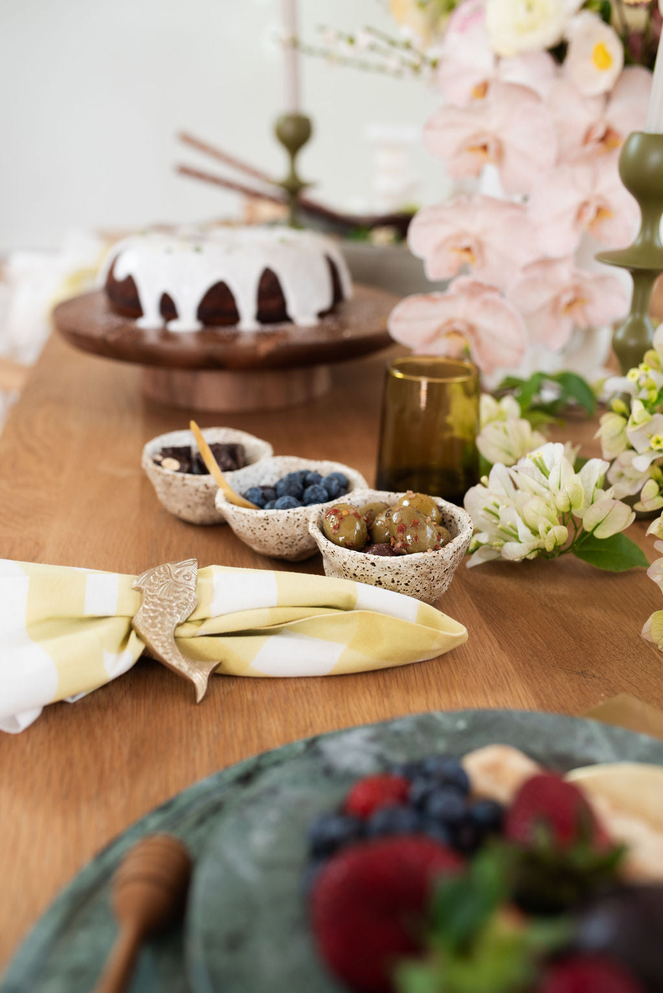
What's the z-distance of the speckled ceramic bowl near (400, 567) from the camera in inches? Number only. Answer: 30
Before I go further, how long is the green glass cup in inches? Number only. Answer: 4
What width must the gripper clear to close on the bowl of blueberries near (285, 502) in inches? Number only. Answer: 4
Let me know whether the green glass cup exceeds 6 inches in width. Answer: no
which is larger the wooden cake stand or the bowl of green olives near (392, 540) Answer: wooden cake stand
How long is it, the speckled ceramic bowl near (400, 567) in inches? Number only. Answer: 4
